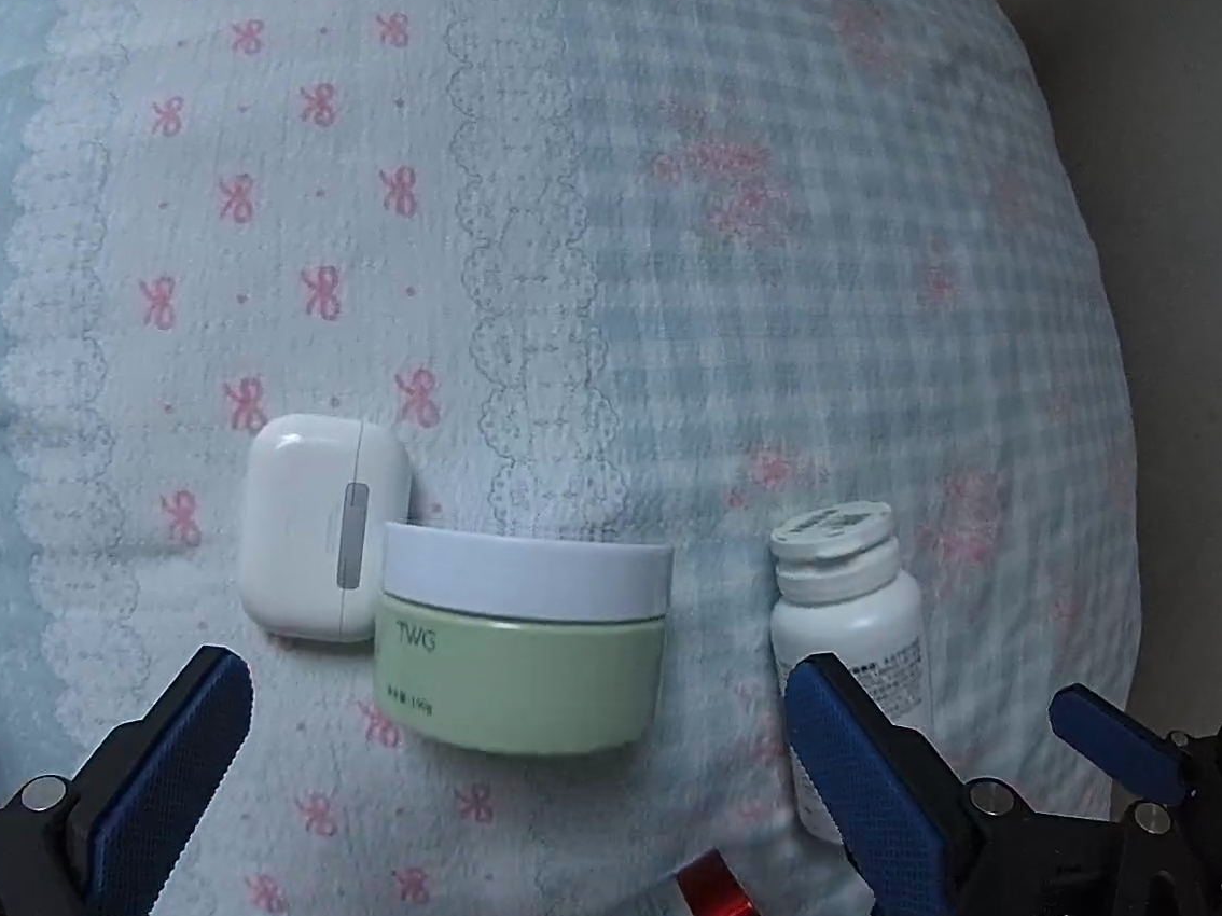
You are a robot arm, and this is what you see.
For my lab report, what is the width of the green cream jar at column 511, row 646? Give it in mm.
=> 62 mm.
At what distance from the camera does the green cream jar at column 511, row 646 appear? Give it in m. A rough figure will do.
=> 0.13 m.
